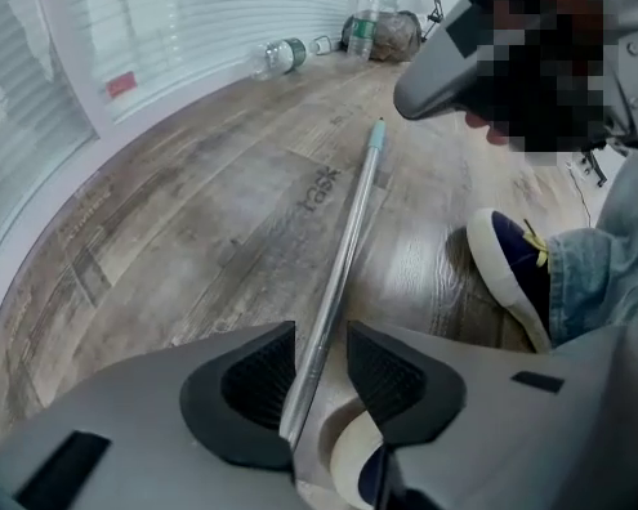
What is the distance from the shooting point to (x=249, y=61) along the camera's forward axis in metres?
0.330

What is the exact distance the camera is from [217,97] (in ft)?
1.006

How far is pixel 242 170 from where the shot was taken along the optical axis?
0.225 m

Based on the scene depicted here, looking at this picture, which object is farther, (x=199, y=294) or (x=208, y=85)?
(x=208, y=85)

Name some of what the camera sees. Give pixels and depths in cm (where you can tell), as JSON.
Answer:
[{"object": "dark blue shoe", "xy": [509, 273]}, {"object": "thin shiny metal shaft", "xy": [348, 235], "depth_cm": 20.2}]

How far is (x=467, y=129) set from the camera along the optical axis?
375mm

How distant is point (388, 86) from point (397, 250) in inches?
21.21

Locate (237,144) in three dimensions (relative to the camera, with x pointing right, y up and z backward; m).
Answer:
(-0.121, 0.158, -0.245)

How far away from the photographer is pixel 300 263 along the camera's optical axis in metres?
0.186

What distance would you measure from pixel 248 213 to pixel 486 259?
0.881 ft

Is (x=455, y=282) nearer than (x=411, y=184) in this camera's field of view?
Yes

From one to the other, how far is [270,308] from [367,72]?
73.4 cm

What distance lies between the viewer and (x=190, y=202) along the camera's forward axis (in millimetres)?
198

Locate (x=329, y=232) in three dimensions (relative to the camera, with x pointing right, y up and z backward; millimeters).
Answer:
(11, 24, -203)

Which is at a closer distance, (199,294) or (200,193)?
(199,294)

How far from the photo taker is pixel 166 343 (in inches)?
5.55

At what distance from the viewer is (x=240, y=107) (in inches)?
11.46

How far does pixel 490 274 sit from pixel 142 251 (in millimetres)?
374
